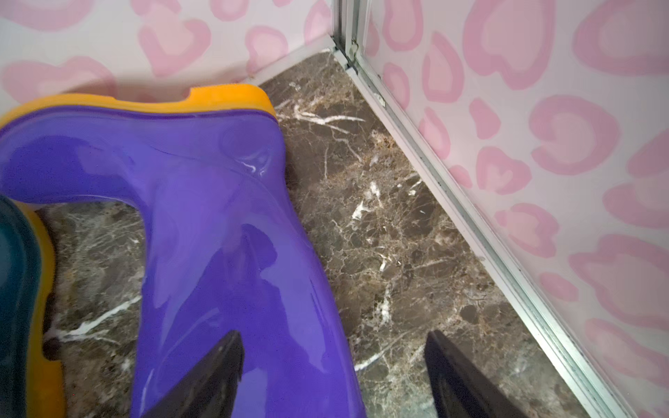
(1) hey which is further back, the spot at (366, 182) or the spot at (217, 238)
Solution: spot at (366, 182)
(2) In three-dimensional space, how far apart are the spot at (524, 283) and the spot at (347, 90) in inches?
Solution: 11.6
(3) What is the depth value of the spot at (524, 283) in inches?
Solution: 10.7
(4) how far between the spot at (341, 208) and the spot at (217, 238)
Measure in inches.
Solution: 4.8
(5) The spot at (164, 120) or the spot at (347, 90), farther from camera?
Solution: spot at (347, 90)
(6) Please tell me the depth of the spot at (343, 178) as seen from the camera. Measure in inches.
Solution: 9.9
